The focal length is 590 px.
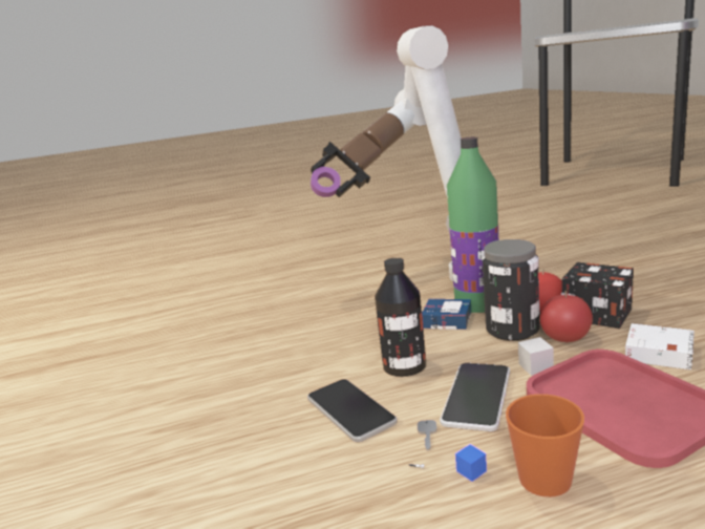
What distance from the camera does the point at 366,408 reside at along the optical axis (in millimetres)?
807

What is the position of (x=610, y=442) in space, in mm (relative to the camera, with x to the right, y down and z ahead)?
(300, 207, 671)

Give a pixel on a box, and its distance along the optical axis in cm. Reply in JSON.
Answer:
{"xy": [601, 291], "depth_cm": 93.7}

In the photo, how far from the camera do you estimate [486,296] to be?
3.124ft

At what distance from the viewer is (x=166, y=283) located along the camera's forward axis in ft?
4.701

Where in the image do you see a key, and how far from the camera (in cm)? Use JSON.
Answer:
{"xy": [427, 430], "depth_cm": 74.9}

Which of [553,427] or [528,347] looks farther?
[528,347]

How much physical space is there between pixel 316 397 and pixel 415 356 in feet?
0.526

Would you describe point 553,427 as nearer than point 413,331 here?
Yes

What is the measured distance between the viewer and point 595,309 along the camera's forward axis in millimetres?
953

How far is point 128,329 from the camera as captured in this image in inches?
47.19

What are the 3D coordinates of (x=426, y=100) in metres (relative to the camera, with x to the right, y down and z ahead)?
(0.137, -0.304, 1.078)

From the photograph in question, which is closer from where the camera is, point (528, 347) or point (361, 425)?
point (361, 425)

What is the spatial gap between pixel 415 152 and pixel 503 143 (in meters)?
0.417

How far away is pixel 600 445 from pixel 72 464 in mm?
674

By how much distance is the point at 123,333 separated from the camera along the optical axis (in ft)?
3.878

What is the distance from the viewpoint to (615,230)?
1.398 metres

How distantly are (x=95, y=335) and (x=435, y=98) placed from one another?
80.9 centimetres

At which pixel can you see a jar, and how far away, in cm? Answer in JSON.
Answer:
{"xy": [511, 289], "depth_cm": 91.1}

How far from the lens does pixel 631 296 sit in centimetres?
98.1
